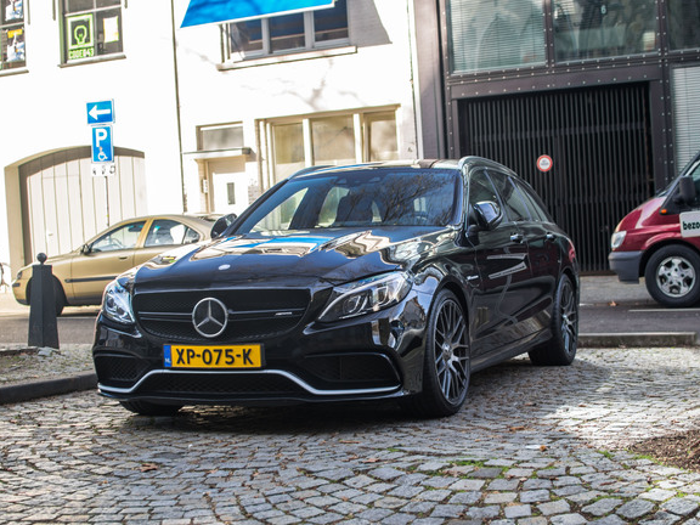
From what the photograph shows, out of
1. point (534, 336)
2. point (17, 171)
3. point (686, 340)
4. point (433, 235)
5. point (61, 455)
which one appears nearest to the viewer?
point (61, 455)

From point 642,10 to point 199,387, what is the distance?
15052mm

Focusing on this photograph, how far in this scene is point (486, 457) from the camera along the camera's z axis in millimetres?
4421

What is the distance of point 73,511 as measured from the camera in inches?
156

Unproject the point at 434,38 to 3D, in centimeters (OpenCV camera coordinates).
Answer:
(157, -418, 1917)

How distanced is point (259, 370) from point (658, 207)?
28.4 ft

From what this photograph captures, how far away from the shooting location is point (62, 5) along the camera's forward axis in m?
22.1

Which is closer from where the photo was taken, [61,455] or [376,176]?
[61,455]

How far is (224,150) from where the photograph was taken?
2054 cm

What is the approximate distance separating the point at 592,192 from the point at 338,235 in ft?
43.7

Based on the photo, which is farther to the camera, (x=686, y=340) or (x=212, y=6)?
(x=212, y=6)

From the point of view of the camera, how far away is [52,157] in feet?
74.3

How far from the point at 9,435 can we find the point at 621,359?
4771 millimetres

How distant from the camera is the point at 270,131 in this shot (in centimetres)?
2066

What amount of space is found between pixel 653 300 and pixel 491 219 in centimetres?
829

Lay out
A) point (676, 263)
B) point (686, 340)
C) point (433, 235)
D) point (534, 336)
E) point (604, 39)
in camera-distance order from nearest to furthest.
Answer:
point (433, 235) → point (534, 336) → point (686, 340) → point (676, 263) → point (604, 39)

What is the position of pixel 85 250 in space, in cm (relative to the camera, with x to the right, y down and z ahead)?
(-392, -17, 1527)

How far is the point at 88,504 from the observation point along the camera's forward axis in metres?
4.05

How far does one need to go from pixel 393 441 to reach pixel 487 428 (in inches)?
22.8

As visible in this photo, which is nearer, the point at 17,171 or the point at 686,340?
the point at 686,340

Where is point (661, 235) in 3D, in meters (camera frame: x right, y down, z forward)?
(3.79, -0.33, 12.51)

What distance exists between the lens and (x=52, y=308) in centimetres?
947

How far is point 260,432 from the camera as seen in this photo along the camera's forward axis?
17.9ft
